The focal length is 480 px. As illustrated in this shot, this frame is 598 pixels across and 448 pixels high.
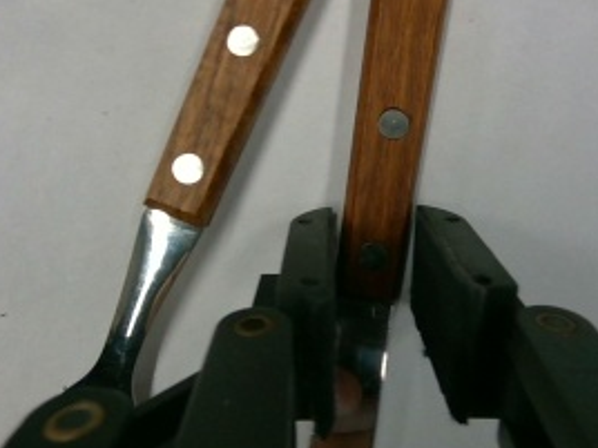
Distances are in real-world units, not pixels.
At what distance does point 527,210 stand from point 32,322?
114 millimetres

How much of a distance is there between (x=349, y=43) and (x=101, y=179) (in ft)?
0.203

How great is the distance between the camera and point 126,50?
10.6 centimetres

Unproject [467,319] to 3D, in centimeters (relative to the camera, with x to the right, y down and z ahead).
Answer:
(2.4, 1.4, 6.8)

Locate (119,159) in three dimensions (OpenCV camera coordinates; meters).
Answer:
(-0.039, -0.014, 0.109)

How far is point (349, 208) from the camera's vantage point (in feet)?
0.293

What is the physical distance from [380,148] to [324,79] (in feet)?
0.083

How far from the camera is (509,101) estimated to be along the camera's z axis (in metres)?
0.099

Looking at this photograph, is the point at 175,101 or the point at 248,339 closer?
the point at 248,339

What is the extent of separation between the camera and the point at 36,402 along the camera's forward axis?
117mm

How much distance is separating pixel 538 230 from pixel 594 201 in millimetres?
14

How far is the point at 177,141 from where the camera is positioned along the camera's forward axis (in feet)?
0.315

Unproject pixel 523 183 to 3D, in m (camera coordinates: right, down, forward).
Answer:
(0.049, -0.009, 0.101)

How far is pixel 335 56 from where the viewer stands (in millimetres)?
101

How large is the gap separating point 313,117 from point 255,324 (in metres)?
0.053

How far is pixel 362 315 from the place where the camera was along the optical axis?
9.3 centimetres

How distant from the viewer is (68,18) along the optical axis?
106 mm

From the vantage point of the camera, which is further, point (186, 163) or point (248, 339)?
point (186, 163)

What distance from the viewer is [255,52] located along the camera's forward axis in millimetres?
94

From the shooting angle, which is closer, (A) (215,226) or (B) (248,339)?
(B) (248,339)
